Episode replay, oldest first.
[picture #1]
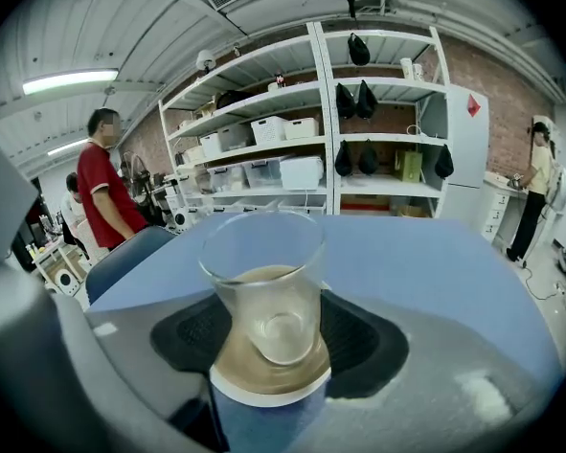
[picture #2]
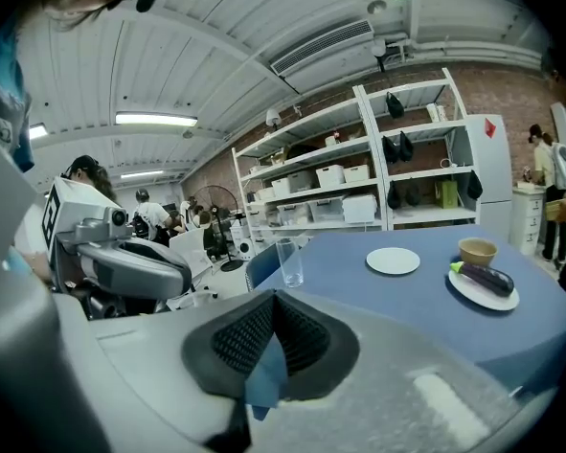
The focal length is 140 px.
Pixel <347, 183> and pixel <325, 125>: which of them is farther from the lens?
pixel <325, 125>

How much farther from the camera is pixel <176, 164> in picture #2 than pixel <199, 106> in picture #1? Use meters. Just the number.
2.11

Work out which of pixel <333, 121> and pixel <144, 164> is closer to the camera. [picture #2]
pixel <333, 121>

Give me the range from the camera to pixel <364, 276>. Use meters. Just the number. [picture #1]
0.19

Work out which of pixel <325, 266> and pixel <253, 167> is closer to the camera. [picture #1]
pixel <325, 266>

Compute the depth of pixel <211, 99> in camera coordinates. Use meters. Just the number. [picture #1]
1.42

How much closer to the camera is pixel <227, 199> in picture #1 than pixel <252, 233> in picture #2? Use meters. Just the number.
0.74

